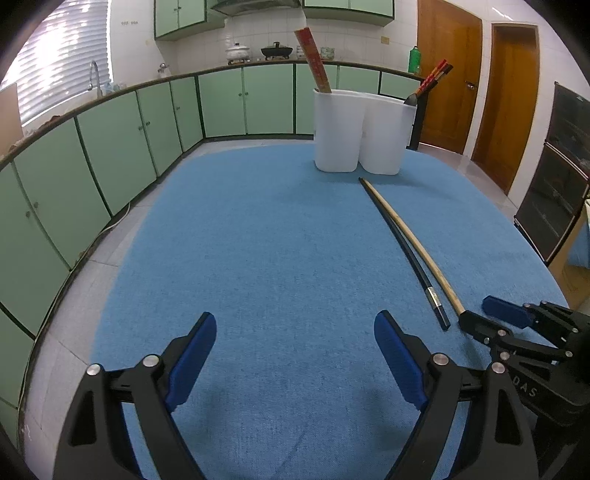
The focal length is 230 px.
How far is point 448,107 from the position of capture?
1.753 metres

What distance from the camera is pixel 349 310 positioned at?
16.4 centimetres

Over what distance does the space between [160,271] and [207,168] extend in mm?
224

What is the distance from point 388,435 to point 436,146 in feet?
9.824

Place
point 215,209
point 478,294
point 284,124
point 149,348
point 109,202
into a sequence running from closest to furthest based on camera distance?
point 149,348, point 478,294, point 215,209, point 109,202, point 284,124

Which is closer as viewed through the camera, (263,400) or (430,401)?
(430,401)

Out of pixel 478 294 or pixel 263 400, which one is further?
pixel 478 294

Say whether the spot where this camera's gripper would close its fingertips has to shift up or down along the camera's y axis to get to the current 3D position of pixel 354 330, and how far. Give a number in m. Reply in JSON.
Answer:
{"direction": "down", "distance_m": 0.022}

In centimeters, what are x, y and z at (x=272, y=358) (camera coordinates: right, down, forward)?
(-1.5, 7.1, 13.8)

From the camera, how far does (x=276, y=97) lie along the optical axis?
5.422ft

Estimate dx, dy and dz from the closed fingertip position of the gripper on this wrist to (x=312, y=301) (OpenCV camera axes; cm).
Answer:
(1.4, 0.3, 4.0)

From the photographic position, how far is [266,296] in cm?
17.3

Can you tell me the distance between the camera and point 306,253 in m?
0.206

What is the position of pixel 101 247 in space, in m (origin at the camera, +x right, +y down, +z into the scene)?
(-1.088, -0.018, 0.930)

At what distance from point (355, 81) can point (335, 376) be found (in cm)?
205.8

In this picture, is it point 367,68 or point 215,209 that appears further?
point 367,68

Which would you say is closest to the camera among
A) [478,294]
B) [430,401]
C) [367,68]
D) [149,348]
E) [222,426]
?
[430,401]

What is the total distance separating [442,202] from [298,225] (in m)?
0.225

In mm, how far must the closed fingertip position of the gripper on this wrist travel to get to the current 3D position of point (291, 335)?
31

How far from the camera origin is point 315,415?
0.362 ft

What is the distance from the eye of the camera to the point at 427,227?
0.236 metres

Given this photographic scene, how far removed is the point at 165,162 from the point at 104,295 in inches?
44.42

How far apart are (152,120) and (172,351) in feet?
5.648

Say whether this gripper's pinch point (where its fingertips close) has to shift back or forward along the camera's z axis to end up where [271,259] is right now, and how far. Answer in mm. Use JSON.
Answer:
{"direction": "forward", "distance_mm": 70}

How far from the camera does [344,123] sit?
0.863ft

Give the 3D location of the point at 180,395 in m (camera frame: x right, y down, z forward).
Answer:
(-0.041, 0.052, 0.062)

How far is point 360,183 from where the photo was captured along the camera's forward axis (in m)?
0.301
